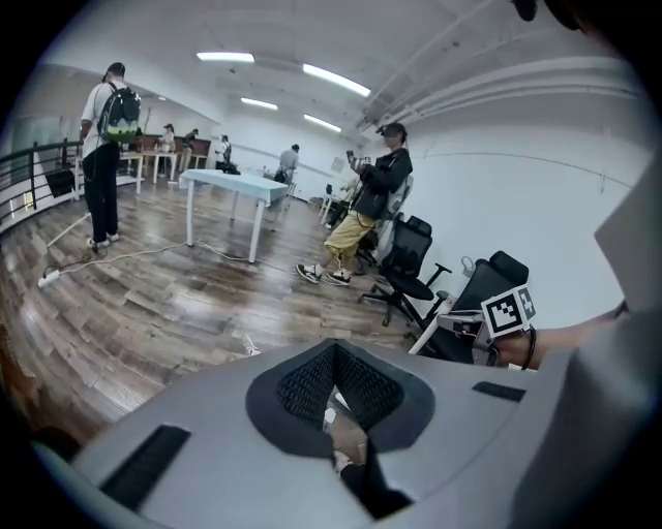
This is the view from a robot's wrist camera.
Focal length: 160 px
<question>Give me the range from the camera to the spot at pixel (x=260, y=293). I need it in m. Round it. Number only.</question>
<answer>1.21</answer>
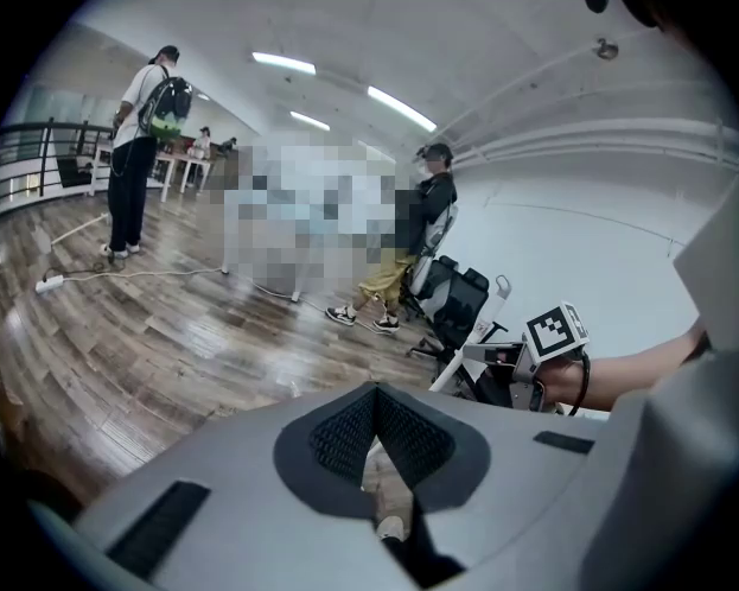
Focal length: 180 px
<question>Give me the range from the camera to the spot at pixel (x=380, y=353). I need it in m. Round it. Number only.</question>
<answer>1.55</answer>
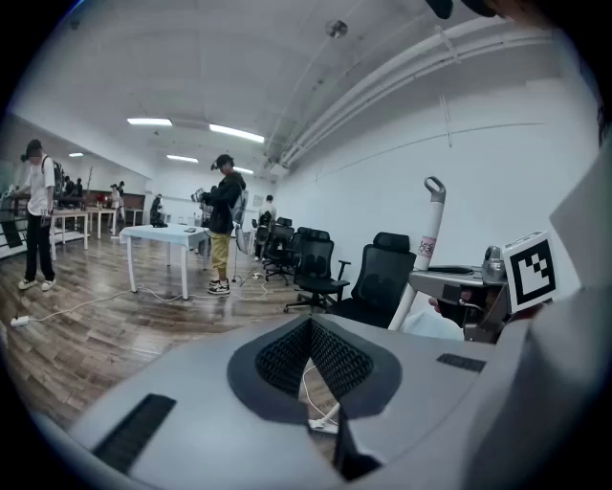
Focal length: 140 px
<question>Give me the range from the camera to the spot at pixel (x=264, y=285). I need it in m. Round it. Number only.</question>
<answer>2.29</answer>
